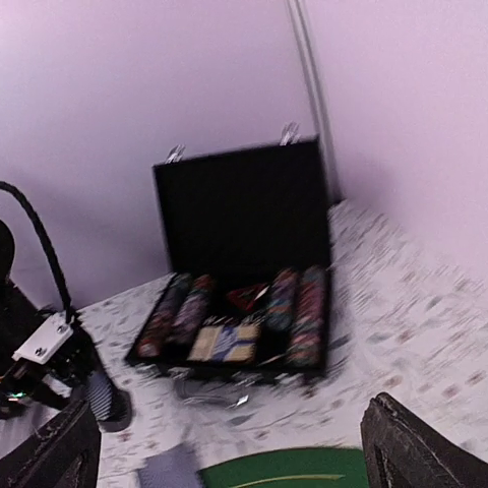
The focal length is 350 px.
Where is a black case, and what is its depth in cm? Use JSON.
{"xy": [246, 210], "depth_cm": 57.6}
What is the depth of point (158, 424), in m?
0.410
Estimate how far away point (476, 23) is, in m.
0.278
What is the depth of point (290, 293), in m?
0.501
